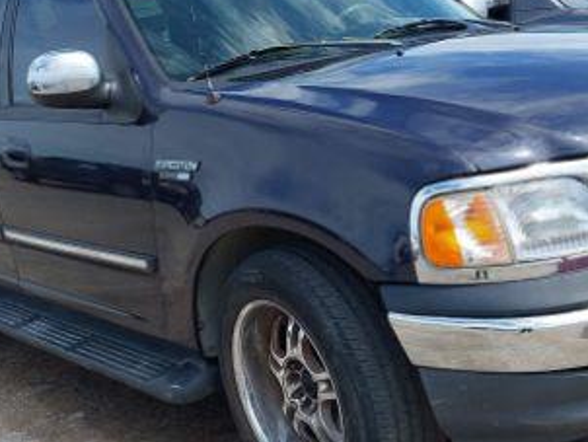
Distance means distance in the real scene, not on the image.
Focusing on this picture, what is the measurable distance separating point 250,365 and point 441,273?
0.94 metres

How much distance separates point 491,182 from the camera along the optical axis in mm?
2667

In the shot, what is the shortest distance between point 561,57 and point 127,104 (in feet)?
4.73

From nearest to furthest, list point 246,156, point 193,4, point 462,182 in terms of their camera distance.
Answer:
1. point 462,182
2. point 246,156
3. point 193,4

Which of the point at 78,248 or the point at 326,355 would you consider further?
the point at 78,248

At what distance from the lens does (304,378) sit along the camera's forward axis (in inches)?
129

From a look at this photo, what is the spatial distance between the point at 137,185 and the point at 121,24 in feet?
2.04

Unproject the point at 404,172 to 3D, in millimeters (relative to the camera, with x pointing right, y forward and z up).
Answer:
(281, 2742, 125)

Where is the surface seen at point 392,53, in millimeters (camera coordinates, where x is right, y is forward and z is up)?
(335, 3639, 571)

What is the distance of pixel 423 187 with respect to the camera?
2.70 m

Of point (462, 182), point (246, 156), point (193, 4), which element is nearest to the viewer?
point (462, 182)

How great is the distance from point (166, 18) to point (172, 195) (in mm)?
751

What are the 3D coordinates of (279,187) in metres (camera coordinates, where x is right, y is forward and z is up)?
(-0.04, 3.01, 0.09)

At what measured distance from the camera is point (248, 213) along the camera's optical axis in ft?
10.2

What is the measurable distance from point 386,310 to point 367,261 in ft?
0.45

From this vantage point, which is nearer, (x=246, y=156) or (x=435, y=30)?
(x=246, y=156)

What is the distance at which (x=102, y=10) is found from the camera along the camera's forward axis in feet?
12.7

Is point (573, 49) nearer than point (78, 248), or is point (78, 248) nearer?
point (573, 49)

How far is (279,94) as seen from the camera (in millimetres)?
3252

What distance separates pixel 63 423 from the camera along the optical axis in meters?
4.46

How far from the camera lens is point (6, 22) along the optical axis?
451 centimetres

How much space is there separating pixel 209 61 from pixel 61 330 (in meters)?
1.36

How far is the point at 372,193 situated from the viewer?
9.12 ft
